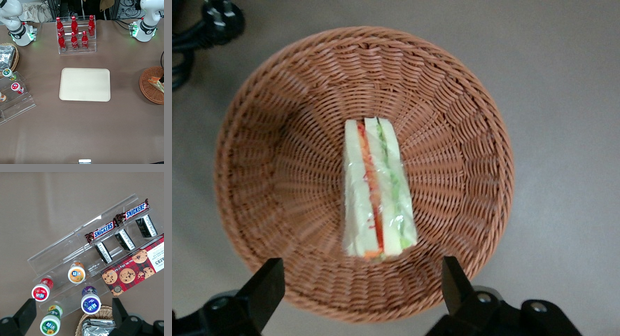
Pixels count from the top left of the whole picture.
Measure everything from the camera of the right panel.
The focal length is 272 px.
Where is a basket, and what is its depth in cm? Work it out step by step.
Location: (256, 140)
Opposite edges: (244, 259), (483, 87)
Size in the image = √((483 - 244)² + (259 - 87)²) = 294 px
Real size ≈ 28.8 cm
Depth = focal length × real size / size in the image = 272 × 28.8 / 294 = 26.6 cm
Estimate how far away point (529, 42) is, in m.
0.294
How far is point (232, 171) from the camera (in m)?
0.268
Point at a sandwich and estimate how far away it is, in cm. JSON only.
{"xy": [375, 189], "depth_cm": 23.2}
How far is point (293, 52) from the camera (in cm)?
24.9
